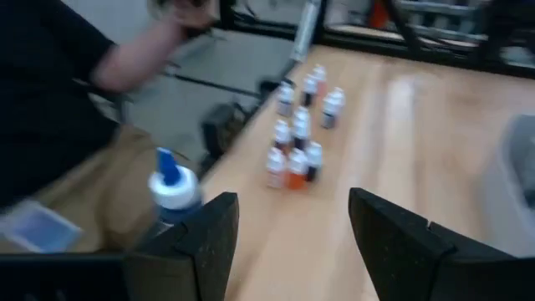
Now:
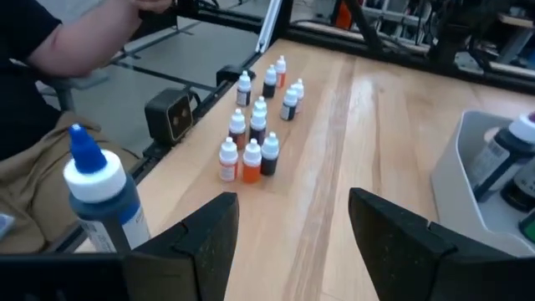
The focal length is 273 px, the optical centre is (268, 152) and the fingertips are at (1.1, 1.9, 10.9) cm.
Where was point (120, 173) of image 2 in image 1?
[193, 185]
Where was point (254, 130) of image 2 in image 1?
[297, 139]
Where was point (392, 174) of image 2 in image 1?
[436, 178]
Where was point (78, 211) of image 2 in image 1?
[163, 218]
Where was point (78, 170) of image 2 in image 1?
[164, 183]
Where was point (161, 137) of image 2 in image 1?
[213, 148]
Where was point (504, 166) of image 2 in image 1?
out of view
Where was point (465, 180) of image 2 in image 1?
[512, 185]
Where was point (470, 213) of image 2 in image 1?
[517, 219]
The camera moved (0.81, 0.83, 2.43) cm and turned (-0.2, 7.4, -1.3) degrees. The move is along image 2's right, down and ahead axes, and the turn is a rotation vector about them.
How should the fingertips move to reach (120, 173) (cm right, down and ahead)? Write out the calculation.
Match in image 1: (193, 185)
Lens distortion: small
Corrected for the turn = (193, 185) rotated by (0.2, -7.4, 1.3) degrees = (153, 183)
Shift in x = 153 - 120 = 33 px
Pixels from centre = 153 - 268 = -115 px
Depth = (focal length * move right - pixels from centre * move ahead) / shift = (273 * 0.81 - (-115) * 2.43) / 33 = (221.13 - (-279.45)) / 33 = 500.58 / 33 = 15.2 cm
Right of the camera = (x - centre x) * depth / focal length = (120 - 268) * 15.2 / 273 = -8.2 cm
Down from the camera = (y - centre y) * depth / focal length = (173 - 152) * 15.2 / 273 = 1.2 cm
Offset = (right, down, depth) - fingertips = (-8.2, 1.2, 15.2) - (1.1, 1.9, 10.9) = (-9.3, -0.7, 4.3) cm
Between the fingers? no
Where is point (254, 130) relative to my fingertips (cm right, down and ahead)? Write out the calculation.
Match in image 1: (297, 139)
Lens distortion: small
Corrected for the turn = (297, 139) rotated by (0.2, -7.4, 1.3) degrees = (262, 138)
Shift in x = 262 - 254 = 8 px, too small to triangulate
Depth ~ 31.2 cm
Right of the camera = (x - centre x) * depth / focal length = (254 - 268) * 31.2 / 273 = -1.6 cm
Down from the camera = (y - centre y) * depth / focal length = (130 - 152) * 31.2 / 273 = -2.5 cm
Offset = (right, down, depth) - fingertips = (-1.6, -2.5, 31.2) - (1.1, 1.9, 10.9) = (-2.7, -4.4, 20.3) cm
Between the fingers? no
